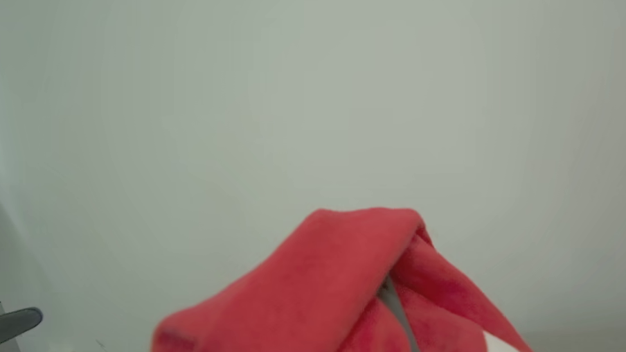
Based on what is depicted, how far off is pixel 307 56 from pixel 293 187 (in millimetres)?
262

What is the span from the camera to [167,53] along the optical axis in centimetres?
76.6

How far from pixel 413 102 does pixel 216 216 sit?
0.493 metres

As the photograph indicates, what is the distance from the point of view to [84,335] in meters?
0.940

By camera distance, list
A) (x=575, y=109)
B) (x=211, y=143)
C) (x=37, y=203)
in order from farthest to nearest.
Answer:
(x=37, y=203)
(x=211, y=143)
(x=575, y=109)

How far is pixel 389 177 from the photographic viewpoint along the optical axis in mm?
678

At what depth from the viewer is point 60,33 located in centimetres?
82.6

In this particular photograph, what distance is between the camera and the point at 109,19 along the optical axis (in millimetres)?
788

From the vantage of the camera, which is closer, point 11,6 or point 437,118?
point 437,118

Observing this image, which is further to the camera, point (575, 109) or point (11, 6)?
point (11, 6)

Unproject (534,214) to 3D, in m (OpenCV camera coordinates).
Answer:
(0.431, 0.073, 0.612)

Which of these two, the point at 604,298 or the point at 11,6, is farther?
the point at 11,6

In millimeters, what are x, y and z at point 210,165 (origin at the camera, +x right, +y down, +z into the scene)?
(-226, -20, 777)

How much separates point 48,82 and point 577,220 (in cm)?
119.2

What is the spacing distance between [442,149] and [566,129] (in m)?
0.224

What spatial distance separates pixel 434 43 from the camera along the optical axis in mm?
624

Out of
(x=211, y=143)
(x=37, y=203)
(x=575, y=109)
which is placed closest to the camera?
(x=575, y=109)

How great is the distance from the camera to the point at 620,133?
55.2cm

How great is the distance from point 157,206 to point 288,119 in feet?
1.248

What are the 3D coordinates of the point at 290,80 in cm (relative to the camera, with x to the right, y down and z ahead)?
(-4.4, -18.7, 70.6)

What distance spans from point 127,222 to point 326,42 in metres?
0.624

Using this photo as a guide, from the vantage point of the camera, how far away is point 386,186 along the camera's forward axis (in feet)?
2.234

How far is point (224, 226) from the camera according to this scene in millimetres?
787
